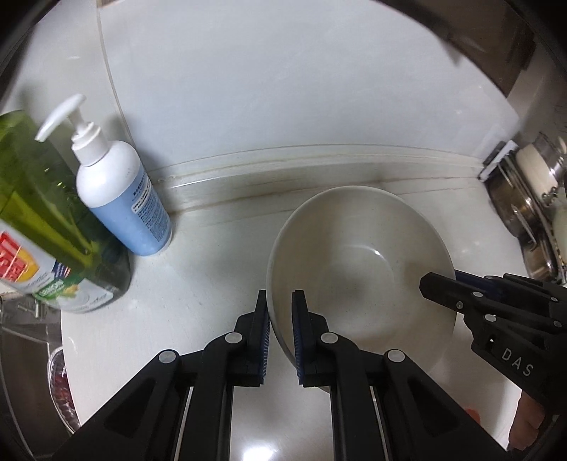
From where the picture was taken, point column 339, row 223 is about 6.4 inches away.
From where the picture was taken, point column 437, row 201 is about 12.4 inches away.
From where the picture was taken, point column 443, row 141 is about 9.9 inches away.
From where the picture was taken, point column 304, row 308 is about 3.9 inches away.
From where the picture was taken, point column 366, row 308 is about 6.2 inches away.
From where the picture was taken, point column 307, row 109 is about 6.4 inches away.
